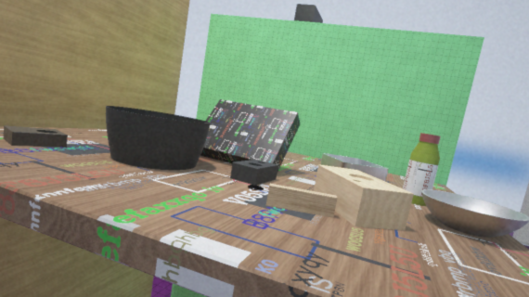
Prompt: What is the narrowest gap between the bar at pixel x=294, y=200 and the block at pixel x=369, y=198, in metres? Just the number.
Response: 0.01

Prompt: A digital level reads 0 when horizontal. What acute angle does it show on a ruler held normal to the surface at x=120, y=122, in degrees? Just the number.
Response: 7

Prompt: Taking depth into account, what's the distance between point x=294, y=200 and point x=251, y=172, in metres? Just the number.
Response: 0.11

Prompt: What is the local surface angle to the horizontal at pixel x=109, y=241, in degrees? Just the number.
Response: 90

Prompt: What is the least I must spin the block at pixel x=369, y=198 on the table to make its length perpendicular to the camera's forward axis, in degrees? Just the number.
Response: 78

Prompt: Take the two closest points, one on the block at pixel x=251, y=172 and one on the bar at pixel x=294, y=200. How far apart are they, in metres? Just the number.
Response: 0.08

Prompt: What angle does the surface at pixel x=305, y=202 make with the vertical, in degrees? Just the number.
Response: 0

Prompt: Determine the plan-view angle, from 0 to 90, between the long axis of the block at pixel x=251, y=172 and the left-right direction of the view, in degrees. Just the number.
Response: 64

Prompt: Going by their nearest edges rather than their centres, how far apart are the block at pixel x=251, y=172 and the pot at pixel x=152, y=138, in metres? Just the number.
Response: 0.06

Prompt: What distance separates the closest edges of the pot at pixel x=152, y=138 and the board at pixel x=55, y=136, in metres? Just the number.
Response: 0.06

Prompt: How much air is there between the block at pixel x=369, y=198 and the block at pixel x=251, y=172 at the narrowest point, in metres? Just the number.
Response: 0.07

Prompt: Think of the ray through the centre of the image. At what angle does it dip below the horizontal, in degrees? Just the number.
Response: 6

